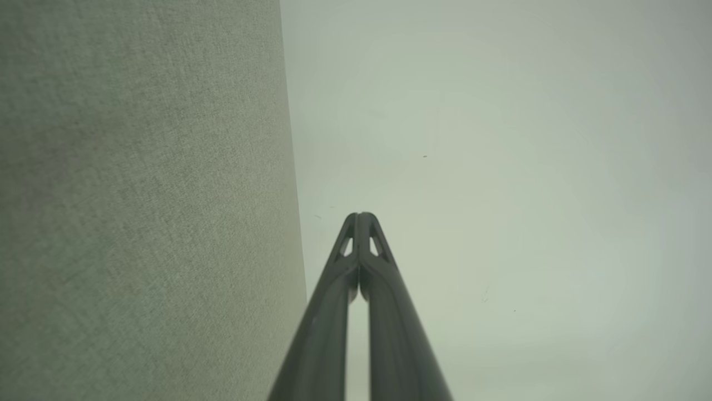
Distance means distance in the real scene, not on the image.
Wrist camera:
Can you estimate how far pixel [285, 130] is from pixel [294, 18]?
Roughly 11.4 inches

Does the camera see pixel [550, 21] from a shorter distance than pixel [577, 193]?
Yes

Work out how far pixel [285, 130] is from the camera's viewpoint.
Roughly 11.7 inches

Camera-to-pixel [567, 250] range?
Roughly 25.0 inches

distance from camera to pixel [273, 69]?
Roughly 9.9 inches

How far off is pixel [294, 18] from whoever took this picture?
Roughly 18.2 inches

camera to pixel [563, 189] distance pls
Roughly 22.1 inches

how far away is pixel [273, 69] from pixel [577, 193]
Roughly 25.4 inches

